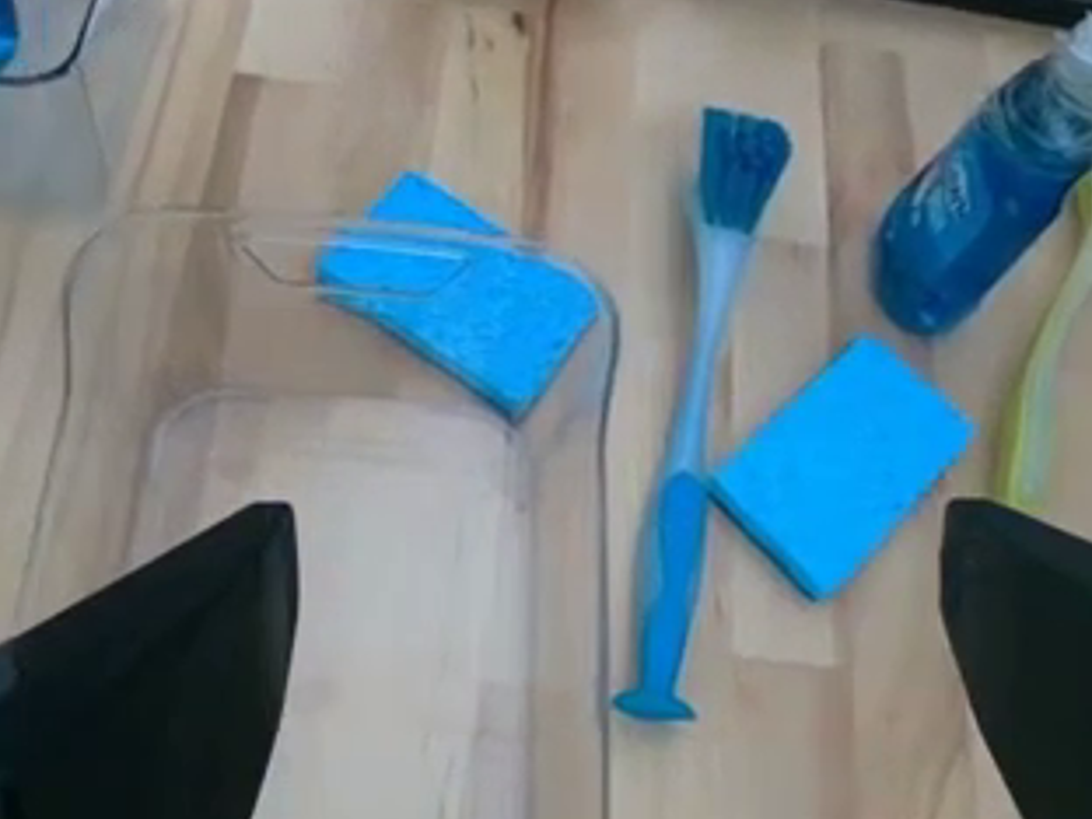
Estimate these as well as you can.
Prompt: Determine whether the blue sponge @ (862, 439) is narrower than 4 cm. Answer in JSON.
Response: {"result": false}

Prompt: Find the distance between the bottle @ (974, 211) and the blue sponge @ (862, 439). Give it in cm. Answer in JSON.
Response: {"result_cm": 9.9}

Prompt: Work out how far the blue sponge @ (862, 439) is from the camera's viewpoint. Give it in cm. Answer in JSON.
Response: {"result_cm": 45.8}

